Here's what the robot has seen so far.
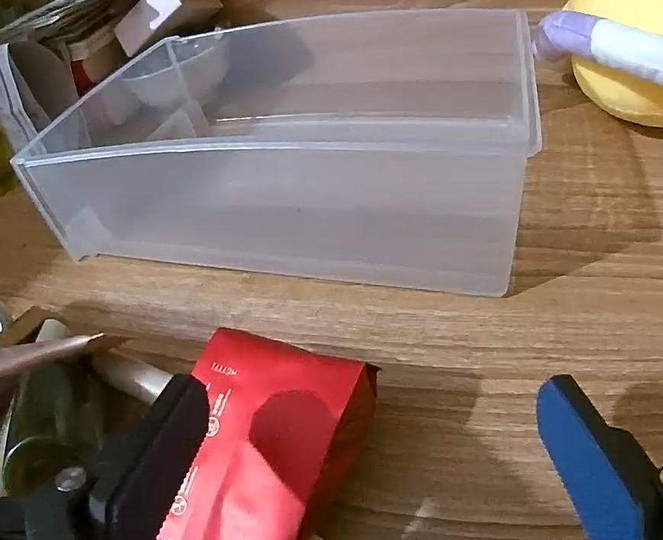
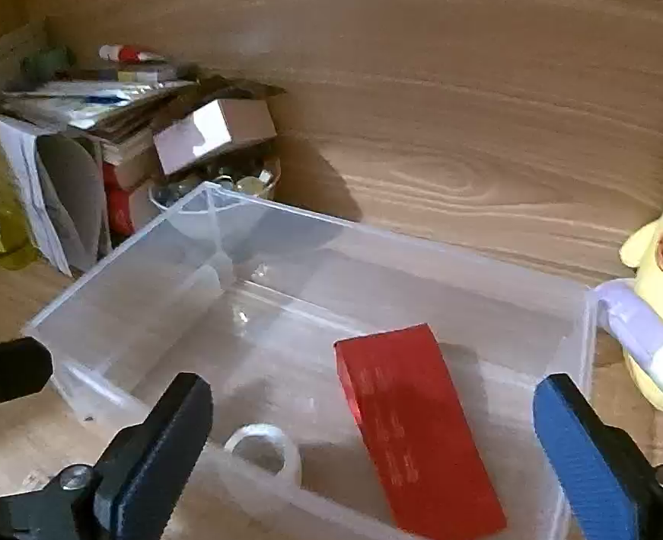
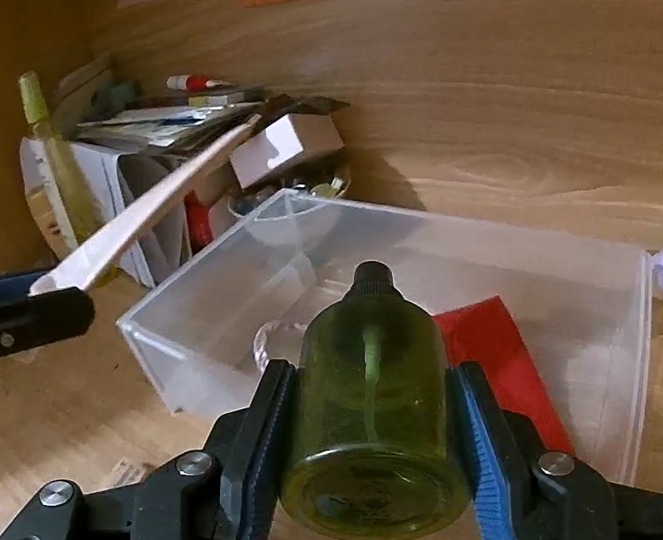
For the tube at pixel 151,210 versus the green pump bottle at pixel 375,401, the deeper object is the tube.
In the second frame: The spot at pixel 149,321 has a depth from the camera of 11 inches.
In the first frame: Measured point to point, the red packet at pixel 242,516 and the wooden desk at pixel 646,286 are 7 inches apart.
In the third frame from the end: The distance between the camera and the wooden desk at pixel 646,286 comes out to 7 inches.
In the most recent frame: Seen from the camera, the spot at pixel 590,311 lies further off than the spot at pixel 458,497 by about 7 inches.
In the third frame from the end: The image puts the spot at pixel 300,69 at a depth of 12 inches.
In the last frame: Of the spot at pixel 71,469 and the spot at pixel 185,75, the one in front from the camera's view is the spot at pixel 71,469.
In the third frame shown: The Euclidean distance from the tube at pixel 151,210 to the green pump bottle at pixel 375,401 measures 5 inches.
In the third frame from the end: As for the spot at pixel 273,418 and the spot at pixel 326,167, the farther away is the spot at pixel 326,167.
